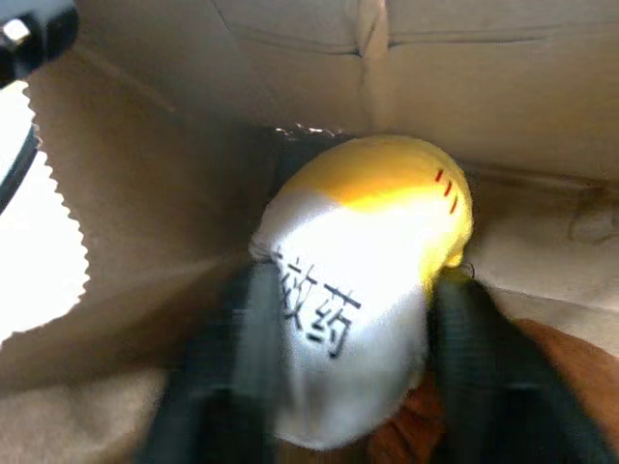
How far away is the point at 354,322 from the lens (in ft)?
0.26

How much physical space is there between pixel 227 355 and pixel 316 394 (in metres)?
0.02

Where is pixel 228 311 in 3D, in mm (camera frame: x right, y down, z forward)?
(-15, 16, 75)

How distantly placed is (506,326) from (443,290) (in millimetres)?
15

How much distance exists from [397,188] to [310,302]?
3.1 cm

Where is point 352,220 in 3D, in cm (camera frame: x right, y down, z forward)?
(1.0, -0.2, 8.2)

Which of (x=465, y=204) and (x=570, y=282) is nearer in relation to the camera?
(x=465, y=204)

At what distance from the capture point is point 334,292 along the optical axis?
0.265ft

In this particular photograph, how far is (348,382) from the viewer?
78mm

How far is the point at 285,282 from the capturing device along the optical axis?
0.275 feet

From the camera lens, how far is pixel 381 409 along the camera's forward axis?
0.257ft

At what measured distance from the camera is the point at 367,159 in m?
0.09

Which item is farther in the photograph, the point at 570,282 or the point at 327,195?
the point at 570,282

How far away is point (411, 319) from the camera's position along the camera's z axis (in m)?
0.08

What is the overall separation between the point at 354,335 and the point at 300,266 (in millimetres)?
18

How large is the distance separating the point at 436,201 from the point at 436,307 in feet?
0.08

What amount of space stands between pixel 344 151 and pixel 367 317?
4.3 cm

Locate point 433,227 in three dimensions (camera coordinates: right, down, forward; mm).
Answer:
(30, -1, 88)

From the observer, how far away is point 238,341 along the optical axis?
0.07 m

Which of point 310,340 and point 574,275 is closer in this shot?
point 310,340

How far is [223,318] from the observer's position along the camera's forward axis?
0.07m
